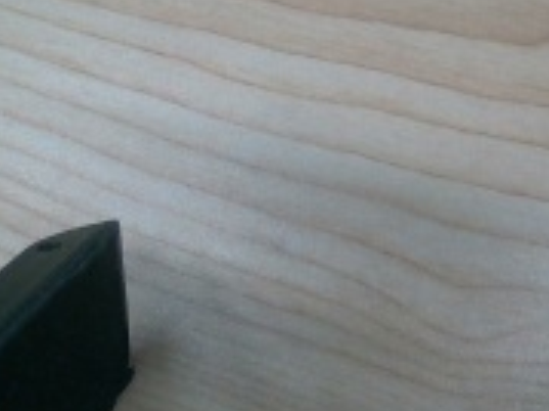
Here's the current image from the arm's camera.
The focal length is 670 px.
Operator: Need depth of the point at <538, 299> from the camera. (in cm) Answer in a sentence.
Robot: In camera coordinates, the point at <538, 299> has a depth of 10.2cm.
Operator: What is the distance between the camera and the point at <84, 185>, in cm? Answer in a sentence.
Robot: In camera coordinates, the point at <84, 185> has a depth of 12.0cm.
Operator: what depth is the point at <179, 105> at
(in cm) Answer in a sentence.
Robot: The point at <179, 105> sits 12.7cm from the camera.
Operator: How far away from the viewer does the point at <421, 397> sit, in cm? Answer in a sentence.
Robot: From the lens, the point at <421, 397> is about 9.6cm away.
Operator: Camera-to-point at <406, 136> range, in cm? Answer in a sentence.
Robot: The point at <406, 136> sits 12.0cm from the camera.
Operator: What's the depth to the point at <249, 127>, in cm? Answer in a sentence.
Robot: The camera is separated from the point at <249, 127> by 12.3cm.
